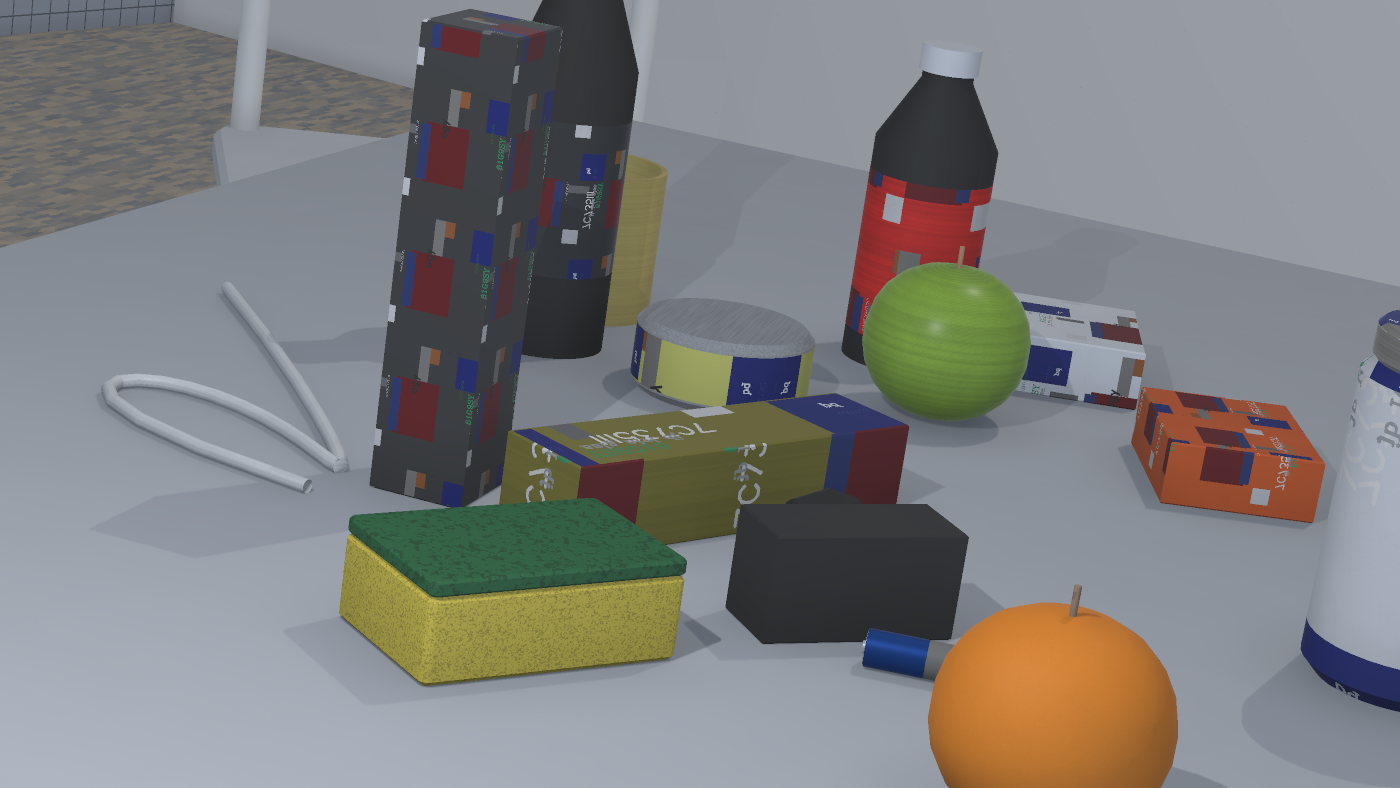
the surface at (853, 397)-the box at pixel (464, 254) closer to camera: box at pixel (464, 254)
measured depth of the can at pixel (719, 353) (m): 1.32
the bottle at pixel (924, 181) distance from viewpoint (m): 1.41
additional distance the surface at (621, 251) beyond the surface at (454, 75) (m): 0.33
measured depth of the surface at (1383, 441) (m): 1.06
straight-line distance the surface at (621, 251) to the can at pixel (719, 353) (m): 0.14
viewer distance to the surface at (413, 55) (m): 5.47
